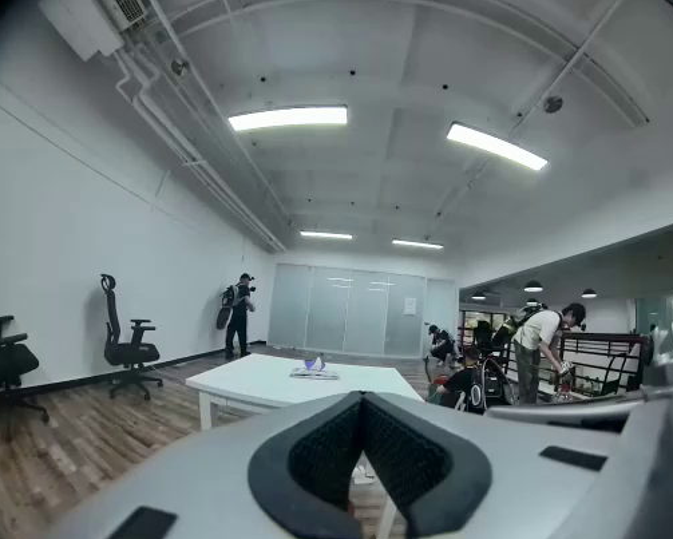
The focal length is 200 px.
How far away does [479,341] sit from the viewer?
310.5 cm

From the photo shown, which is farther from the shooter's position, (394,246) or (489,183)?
(394,246)

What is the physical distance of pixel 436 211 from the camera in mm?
4413

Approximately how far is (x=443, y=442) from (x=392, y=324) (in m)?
5.40

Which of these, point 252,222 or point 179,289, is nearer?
point 179,289

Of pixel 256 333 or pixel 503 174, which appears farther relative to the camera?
pixel 256 333

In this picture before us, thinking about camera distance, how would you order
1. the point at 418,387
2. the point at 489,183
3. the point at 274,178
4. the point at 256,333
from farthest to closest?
the point at 256,333 > the point at 274,178 > the point at 489,183 > the point at 418,387

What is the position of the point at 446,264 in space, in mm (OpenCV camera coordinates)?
(3160, -217, 5374)

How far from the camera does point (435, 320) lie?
4975 mm

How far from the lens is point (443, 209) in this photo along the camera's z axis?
429.2cm

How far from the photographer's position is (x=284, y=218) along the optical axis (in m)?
5.31

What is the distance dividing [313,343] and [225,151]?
177.15 inches

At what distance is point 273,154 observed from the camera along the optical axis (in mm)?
3505

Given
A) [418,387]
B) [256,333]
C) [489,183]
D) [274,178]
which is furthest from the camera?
[256,333]

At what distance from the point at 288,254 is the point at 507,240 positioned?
544.2 centimetres

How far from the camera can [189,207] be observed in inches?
110.99

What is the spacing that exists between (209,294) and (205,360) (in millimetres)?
1147

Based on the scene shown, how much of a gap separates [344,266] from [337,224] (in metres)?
1.19

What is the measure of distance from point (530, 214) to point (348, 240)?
4381mm

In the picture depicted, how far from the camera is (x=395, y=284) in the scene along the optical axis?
17.537 feet

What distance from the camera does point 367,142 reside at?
9.964 feet

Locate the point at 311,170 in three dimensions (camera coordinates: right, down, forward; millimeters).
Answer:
(-519, -1961, 3885)

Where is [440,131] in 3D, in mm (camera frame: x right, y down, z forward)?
(1463, -2085, 2506)
